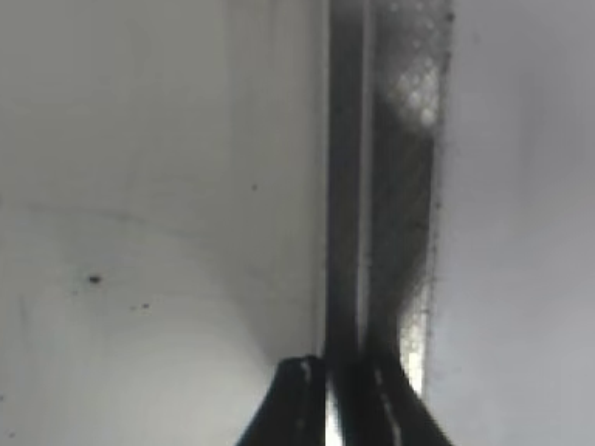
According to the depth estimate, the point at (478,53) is nine centimetres from the camera.
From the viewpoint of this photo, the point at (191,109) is ten centimetres away.
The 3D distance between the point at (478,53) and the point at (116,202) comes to five centimetres.
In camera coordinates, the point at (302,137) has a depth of ten centimetres.
